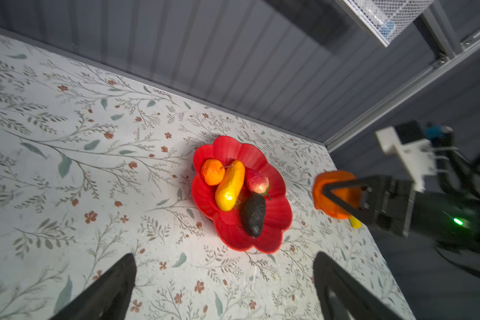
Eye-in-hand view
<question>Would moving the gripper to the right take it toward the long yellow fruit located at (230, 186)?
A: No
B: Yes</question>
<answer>B</answer>
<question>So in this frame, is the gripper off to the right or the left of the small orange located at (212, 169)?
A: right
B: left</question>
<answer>A</answer>
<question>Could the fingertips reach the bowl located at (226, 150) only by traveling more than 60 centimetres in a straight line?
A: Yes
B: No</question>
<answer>B</answer>
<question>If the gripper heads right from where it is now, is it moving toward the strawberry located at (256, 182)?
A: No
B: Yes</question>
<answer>B</answer>
